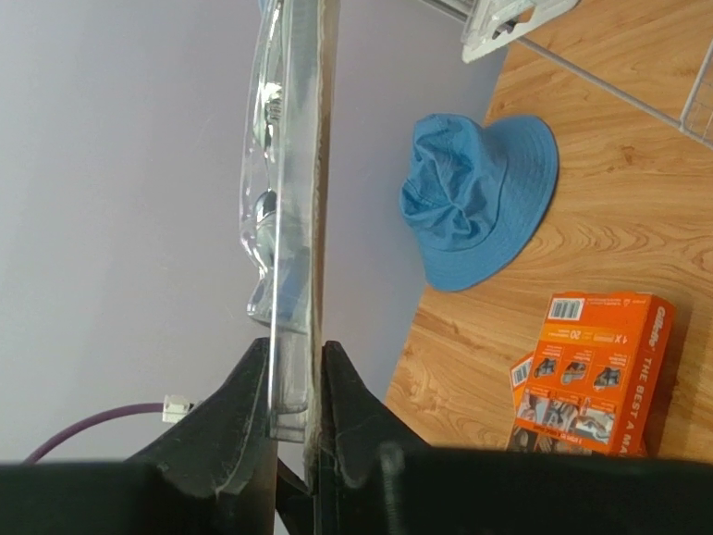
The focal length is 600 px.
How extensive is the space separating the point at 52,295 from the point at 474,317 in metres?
0.528

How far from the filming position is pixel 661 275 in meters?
0.491

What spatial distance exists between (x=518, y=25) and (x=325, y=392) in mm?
242

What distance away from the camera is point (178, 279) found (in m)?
0.782

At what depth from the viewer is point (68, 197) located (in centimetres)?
72.5

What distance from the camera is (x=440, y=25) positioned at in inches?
33.98

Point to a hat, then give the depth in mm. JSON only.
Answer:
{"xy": [473, 193], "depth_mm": 680}

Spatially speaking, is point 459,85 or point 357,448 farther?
point 459,85

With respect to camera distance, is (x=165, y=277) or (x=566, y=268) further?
(x=165, y=277)

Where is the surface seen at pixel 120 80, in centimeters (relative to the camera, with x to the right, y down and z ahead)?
(-30.0, -23.8, 73.2)

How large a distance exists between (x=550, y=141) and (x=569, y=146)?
0.032 m

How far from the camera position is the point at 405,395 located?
0.781m

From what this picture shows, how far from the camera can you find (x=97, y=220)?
741 millimetres

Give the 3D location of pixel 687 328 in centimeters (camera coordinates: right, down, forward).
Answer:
(23.7, 4.4, 45.5)

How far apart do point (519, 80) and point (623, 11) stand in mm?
161

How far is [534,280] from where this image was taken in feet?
2.064

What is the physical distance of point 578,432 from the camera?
1.448 ft

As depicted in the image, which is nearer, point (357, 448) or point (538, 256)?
point (357, 448)
